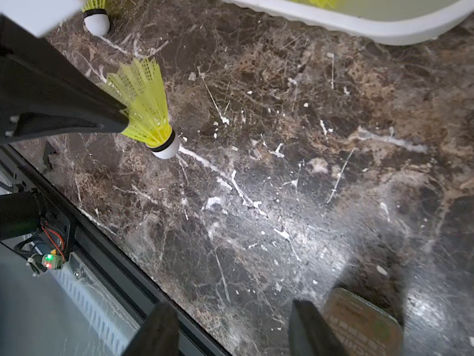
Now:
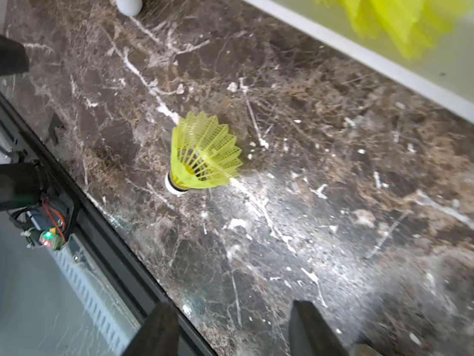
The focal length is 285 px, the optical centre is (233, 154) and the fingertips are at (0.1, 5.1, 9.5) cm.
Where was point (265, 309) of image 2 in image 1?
[248, 279]
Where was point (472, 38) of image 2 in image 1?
out of view
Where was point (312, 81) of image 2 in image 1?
[256, 53]
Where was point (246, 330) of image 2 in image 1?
[235, 305]
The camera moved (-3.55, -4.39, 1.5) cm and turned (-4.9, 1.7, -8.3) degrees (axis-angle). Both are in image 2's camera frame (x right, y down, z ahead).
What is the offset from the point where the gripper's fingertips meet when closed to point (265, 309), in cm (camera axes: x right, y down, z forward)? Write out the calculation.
In image 1: (248, 279)
Lens distortion: small
Corrected for the turn = (248, 279) rotated by (4.9, -1.7, 8.3) degrees = (223, 251)
Shift in y = 251 - 309 = -58 px
Pixels from centre = 251 - 154 = 97 px
Depth = (focal length * move down - pixels from centre * move ahead) / shift = (285 * (-4.39) - 97 * 1.5) / (-58) = (-1251.15 - 145.5) / (-58) = -1396.65 / (-58) = 24.1 cm
Right of the camera ~ 2.6 cm
Down from the camera ~ 12.3 cm
Offset = (right, down, depth) - fingertips = (2.6, 12.3, 24.1) - (0.1, 5.1, 9.5) = (2.5, 7.2, 14.6) cm
Between the fingers? no
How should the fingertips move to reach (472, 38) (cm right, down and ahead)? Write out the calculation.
In image 1: out of view, so can't triangulate
Estimated depth ~ 16.4 cm
Right of the camera ~ 13.8 cm
Down from the camera ~ -6.2 cm
Offset = (right, down, depth) - fingertips = (13.8, -6.2, 16.4) - (0.1, 5.1, 9.5) = (13.7, -11.3, 6.9) cm
Between the fingers? no
